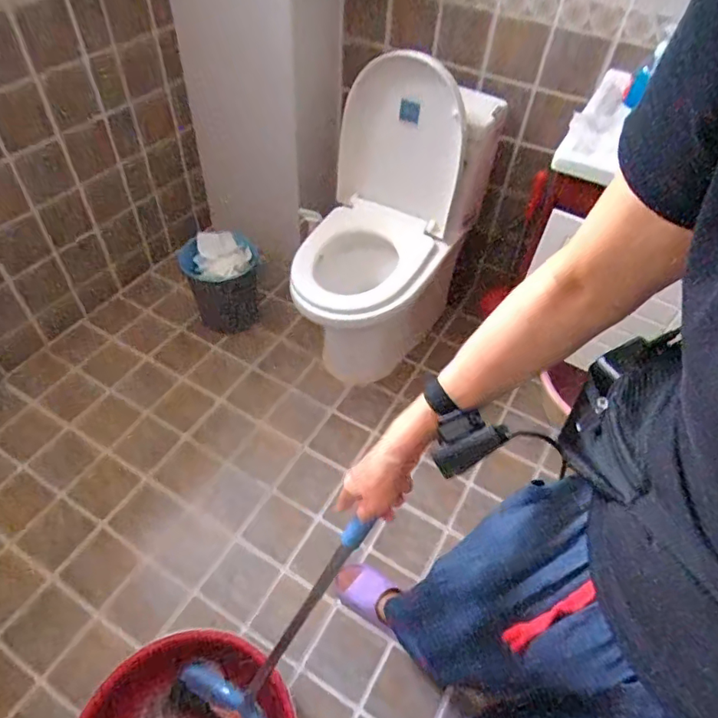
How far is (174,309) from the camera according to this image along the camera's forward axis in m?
1.716

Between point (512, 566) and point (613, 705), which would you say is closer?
point (613, 705)

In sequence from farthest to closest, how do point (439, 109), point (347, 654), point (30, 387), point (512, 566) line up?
point (30, 387), point (439, 109), point (347, 654), point (512, 566)

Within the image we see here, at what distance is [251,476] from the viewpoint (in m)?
1.310

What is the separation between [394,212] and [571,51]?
0.532m

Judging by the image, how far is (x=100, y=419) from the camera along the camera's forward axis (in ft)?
4.523

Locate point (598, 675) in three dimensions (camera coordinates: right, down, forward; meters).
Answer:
(0.187, 0.247, 0.398)

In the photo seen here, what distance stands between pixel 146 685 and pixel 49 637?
28.7 cm

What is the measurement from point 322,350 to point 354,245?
36.7 cm

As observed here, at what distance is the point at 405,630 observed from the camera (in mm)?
929

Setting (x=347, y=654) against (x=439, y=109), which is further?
(x=439, y=109)

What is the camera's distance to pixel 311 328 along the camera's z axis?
1580 mm

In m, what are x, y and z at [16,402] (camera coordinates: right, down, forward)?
(-0.951, 0.120, 1.413)

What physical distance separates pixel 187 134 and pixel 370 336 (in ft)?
2.593

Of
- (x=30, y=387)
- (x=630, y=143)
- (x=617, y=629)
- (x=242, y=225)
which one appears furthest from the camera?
(x=242, y=225)

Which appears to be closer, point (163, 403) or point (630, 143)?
point (630, 143)

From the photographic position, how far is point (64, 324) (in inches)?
63.00

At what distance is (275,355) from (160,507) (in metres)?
0.523

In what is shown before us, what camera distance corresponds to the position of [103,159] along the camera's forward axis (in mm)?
1314

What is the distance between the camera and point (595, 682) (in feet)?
1.332

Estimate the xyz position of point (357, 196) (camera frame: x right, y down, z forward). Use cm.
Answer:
(-0.5, -42.1, 132.6)

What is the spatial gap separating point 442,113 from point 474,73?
118 mm

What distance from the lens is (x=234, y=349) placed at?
1.587 m
